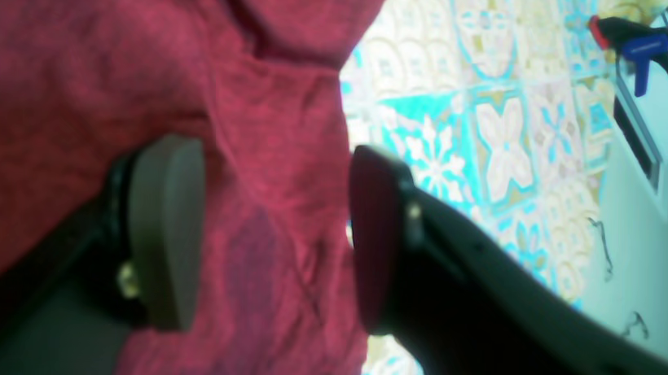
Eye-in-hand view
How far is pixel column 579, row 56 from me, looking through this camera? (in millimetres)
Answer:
460 millimetres
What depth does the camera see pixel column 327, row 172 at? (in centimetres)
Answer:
19.9 centimetres
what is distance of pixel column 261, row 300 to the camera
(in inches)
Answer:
6.7 inches
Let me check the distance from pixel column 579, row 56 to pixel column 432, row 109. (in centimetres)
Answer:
25.9 centimetres
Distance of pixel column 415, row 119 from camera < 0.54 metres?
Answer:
Yes
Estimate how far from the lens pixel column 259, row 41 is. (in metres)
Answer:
0.185 metres
